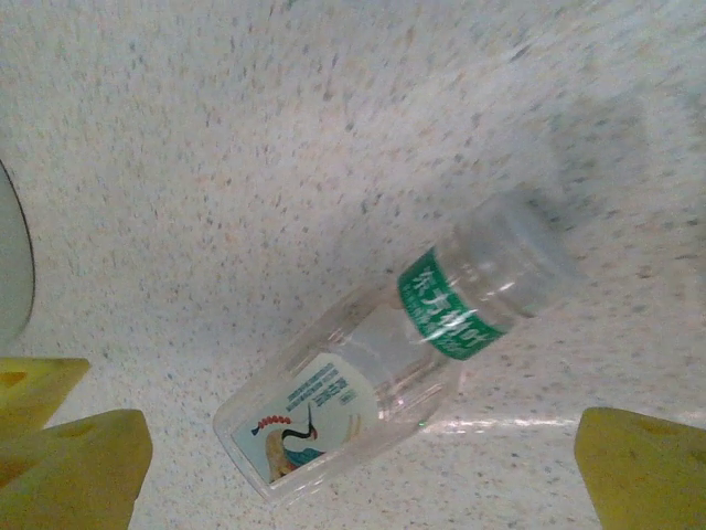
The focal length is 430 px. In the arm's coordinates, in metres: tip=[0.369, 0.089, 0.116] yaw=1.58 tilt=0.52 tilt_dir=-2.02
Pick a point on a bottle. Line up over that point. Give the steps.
Bottle: at (366, 374)
Going straight down, the gripper lands at: (432, 344)
Offset right in the picture: about -0.023 m
Offset up in the picture: about -0.015 m
Picture right, in the arm's axes = (cos(yaw), sin(yaw)) = (cos(1.58), sin(1.58)) = (-0.009, 1.000)
Picture up, in the arm's axes = (-sin(yaw), cos(yaw)) = (-1.000, -0.009)
Move = offset right * picture right + offset up * picture up = -0.023 * (-0.009, 1.000) + (-0.015) * (-1.000, -0.009) = (0.015, -0.023) m
Target = tip + move = (0.369, 0.089) + (0.015, -0.023) = (0.384, 0.066) m
Length of the move = sqrt(0.015^2 + (-0.023)^2) = 0.027 m
Lined up before moving (within 0.02 m)? 0.027 >= 0.02, so no
